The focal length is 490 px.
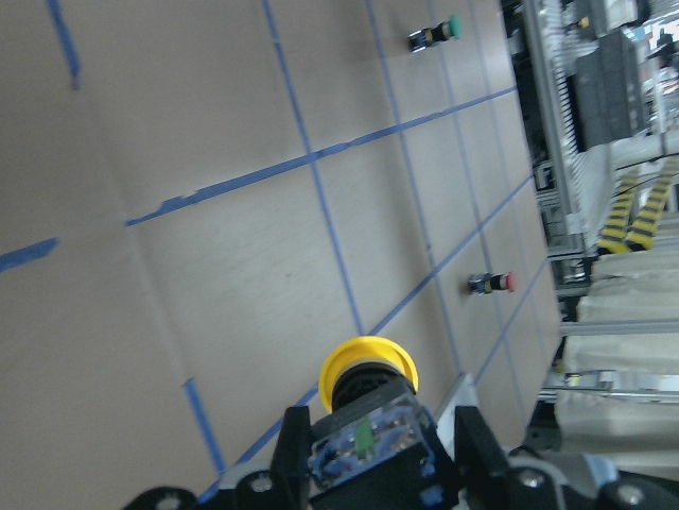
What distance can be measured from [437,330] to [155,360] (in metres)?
0.419

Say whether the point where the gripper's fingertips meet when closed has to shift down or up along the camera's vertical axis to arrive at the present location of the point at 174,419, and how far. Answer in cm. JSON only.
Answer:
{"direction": "down", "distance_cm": 6.6}

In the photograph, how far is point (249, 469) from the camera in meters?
0.113

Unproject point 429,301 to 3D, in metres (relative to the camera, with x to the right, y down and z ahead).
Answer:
(0.119, 0.061, 0.673)

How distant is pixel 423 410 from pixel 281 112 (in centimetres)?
40.9

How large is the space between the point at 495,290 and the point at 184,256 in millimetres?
603

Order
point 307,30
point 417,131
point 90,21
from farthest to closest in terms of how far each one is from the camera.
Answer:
1. point 417,131
2. point 307,30
3. point 90,21

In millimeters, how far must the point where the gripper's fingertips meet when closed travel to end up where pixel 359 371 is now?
25

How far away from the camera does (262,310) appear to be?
450 mm

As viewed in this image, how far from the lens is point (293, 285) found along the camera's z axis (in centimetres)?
48.2

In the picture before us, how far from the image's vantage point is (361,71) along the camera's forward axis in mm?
598

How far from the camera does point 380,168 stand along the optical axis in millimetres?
610

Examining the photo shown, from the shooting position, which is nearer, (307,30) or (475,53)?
(307,30)

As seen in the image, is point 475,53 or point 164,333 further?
point 475,53

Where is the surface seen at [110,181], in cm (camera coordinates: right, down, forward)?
(-16.6, -5.4, 35.4)

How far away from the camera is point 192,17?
41.8 cm

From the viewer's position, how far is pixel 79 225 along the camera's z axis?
13.16 inches

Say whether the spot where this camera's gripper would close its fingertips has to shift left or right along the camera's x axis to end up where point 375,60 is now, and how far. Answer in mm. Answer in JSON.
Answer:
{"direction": "right", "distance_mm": 29}

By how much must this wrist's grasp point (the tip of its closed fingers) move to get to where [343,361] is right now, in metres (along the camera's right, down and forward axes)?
(-0.012, -0.016, 0.034)

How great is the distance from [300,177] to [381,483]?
1.361 feet

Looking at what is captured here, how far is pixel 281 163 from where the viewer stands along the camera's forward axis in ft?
1.588

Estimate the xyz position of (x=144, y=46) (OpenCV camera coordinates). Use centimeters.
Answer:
(-15.4, -16.4, 38.3)

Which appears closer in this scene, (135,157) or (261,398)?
(135,157)

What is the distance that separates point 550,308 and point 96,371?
933 millimetres

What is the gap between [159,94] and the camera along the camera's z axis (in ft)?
1.277

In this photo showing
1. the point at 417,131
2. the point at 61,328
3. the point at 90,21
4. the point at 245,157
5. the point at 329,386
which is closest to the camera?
the point at 329,386

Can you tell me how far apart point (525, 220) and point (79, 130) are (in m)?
0.838
